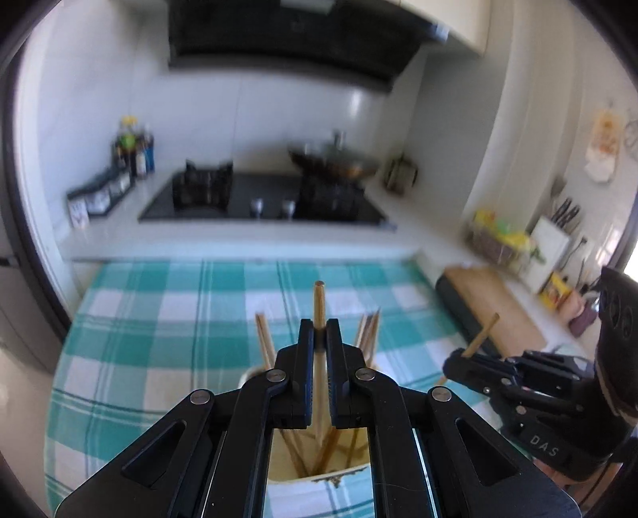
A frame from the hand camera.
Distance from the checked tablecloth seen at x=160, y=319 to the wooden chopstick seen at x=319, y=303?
38.6cm.
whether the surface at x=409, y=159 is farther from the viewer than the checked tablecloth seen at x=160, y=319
Yes.
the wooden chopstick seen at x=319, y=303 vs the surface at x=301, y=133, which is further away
The surface at x=301, y=133.
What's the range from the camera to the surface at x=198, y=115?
77.1cm.
